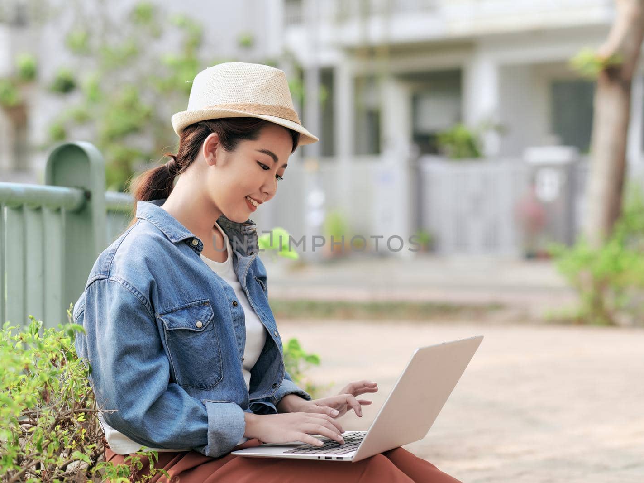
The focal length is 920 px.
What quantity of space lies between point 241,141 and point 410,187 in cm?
1439

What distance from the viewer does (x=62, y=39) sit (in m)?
17.8

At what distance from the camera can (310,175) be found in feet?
56.4

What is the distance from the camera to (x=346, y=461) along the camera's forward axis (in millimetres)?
2079

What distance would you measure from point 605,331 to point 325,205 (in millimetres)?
8922

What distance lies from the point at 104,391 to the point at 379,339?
6981 millimetres

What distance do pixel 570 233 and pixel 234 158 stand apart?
1382 cm

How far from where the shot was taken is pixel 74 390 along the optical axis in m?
2.08

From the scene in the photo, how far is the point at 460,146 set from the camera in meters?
16.7

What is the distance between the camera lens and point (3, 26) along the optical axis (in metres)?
21.4

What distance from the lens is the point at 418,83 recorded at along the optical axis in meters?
19.8

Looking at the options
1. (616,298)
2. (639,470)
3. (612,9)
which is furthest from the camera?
(612,9)

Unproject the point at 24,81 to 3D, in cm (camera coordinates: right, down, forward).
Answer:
(-599, -322, 1857)

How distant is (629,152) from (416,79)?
501 centimetres

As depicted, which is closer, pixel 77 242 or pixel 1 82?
pixel 77 242

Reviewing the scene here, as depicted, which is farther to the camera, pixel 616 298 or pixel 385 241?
pixel 385 241

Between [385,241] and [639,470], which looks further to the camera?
[385,241]

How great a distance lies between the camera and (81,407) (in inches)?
83.7

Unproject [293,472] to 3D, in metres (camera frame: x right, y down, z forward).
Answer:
(-0.06, 0.52, 2.08)

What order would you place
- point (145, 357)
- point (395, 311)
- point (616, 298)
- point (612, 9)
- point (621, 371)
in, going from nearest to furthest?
point (145, 357)
point (621, 371)
point (616, 298)
point (395, 311)
point (612, 9)

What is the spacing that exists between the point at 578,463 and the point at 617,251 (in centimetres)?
557

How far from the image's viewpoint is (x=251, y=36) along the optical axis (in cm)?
1436

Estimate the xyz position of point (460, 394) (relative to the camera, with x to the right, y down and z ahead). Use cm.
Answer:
(89, 98, 594)
